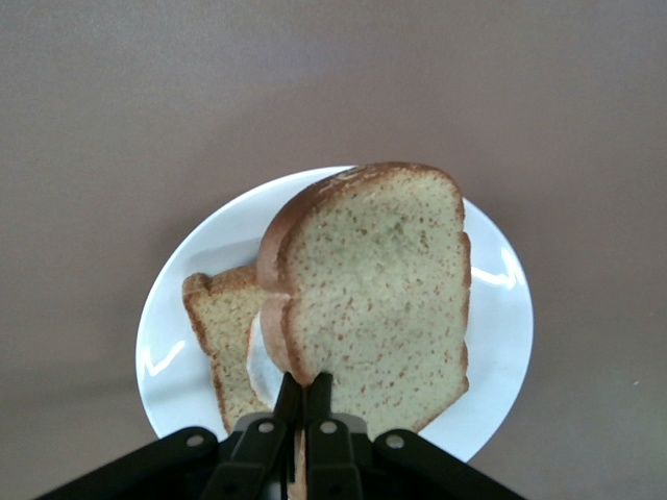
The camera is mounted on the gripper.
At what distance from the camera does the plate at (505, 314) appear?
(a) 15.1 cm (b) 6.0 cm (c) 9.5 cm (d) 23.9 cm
d
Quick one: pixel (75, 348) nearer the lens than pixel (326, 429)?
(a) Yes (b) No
b
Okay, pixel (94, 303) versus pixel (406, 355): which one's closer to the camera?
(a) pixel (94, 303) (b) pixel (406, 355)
b
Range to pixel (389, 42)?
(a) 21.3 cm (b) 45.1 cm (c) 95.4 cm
a
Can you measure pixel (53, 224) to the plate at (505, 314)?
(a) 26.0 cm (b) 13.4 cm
a
